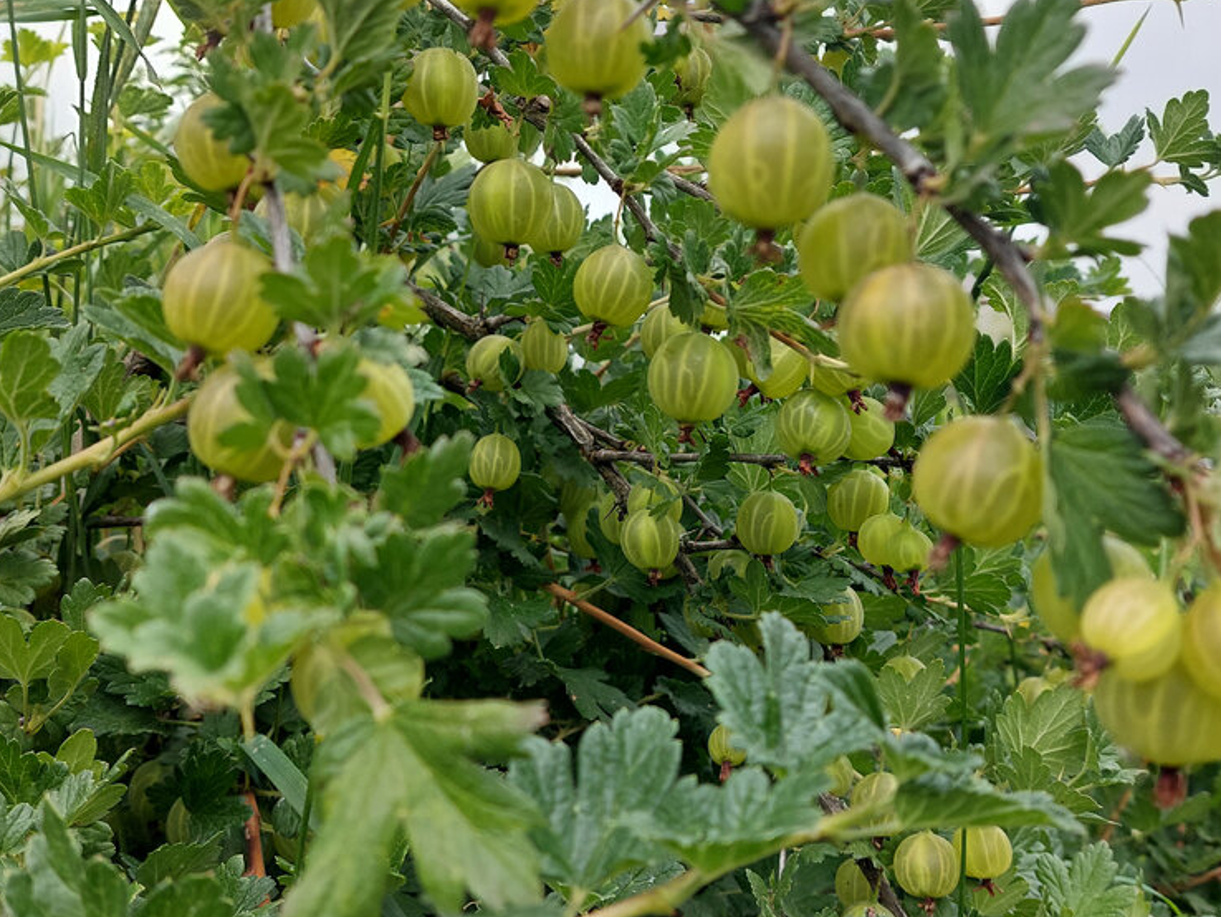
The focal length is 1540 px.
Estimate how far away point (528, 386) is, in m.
0.357
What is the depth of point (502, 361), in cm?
35.8
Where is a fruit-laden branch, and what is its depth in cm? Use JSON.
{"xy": [786, 62], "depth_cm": 19.9}
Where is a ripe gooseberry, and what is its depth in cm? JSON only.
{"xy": [1168, 719], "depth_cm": 17.2}
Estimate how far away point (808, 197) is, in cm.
20.0
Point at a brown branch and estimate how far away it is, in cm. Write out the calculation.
Location: (626, 629)
Endpoints: (546, 586), (707, 676)
Size in the image = √((707 − 546)² + (676 − 586)²) = 184 px
Real size ≈ 4.2 cm
Depth = focal length × real size / size in the image = 1540 × 4.2 / 184 = 35.2 cm
